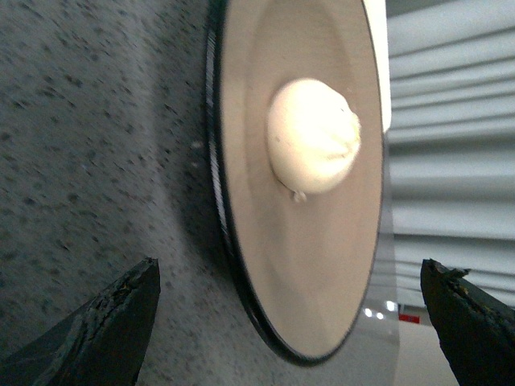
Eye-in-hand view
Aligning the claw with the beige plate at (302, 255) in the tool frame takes 1.8 cm to the right and 5.2 cm down.
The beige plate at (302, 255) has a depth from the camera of 18.5 cm.
